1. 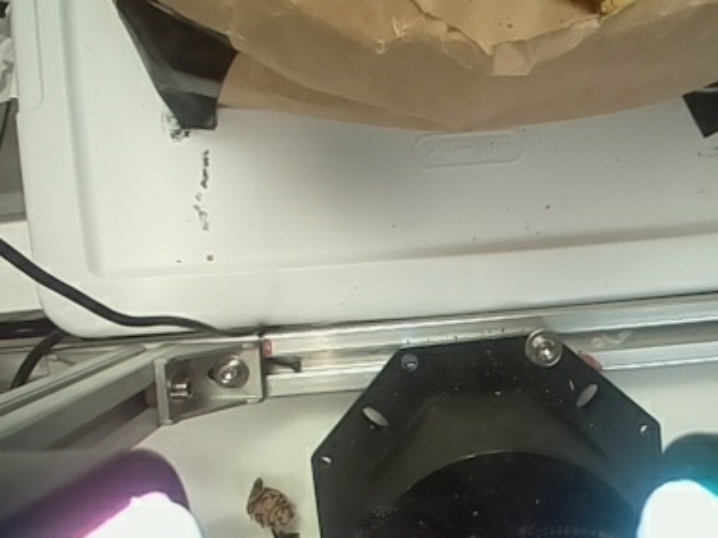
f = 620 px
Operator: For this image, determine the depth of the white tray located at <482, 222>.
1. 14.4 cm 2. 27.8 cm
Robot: 2
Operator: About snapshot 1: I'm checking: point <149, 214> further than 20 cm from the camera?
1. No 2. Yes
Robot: 2
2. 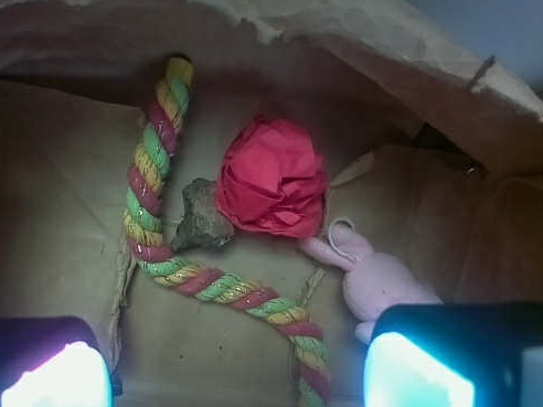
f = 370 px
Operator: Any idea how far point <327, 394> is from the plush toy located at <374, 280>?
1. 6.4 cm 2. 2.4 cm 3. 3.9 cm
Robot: 1
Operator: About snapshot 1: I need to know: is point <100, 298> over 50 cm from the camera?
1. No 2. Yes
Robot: 1
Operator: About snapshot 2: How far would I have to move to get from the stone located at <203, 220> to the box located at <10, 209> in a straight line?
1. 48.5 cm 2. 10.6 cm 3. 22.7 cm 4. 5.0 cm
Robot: 2
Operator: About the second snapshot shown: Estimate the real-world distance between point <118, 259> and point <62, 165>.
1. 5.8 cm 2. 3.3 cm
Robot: 1
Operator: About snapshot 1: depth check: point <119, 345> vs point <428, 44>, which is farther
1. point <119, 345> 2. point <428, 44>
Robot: 1
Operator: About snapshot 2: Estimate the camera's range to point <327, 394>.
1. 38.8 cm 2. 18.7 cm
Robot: 2
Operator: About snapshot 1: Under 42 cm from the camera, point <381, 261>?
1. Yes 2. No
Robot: 1
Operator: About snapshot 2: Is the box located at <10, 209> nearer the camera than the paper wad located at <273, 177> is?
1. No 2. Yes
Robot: 1
